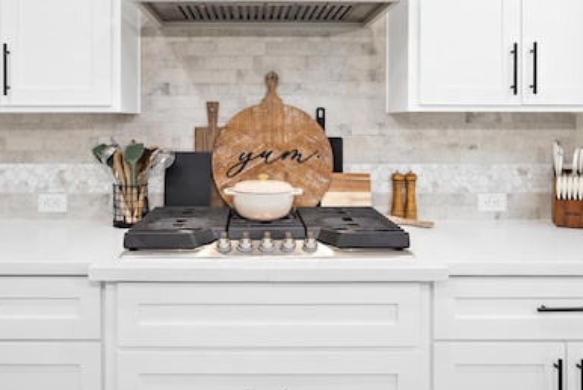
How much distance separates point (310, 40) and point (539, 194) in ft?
3.73

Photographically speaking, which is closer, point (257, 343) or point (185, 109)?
point (257, 343)

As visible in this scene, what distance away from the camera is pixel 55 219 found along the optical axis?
2.43 meters

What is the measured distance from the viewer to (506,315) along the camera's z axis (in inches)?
72.6

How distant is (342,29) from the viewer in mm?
2434

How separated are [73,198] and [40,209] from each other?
0.46 ft

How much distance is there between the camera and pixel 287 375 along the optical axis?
1.78 meters

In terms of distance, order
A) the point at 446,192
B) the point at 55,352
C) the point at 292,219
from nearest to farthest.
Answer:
the point at 55,352 → the point at 292,219 → the point at 446,192

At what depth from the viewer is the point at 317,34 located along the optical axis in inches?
96.0

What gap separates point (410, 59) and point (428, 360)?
3.32 feet

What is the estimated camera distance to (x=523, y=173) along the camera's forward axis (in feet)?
8.34

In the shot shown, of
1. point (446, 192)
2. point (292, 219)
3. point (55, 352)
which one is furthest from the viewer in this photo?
point (446, 192)

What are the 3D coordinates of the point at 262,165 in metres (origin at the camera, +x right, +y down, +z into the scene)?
(-0.12, -0.12, 2.43)

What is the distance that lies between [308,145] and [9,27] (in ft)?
3.90

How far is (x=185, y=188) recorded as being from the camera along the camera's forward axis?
2434 millimetres

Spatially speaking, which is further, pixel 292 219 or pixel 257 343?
pixel 292 219

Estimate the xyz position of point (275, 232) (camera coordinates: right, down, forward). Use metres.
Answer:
(-0.05, 0.12, 1.96)

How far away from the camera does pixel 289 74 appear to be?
8.04 feet

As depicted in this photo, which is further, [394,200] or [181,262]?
[394,200]

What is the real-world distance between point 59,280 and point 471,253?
1.26 meters

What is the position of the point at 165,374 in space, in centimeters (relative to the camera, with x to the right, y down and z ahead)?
(-36, 51, 176)

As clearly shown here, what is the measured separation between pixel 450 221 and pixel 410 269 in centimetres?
82

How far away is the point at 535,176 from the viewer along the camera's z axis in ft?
8.35
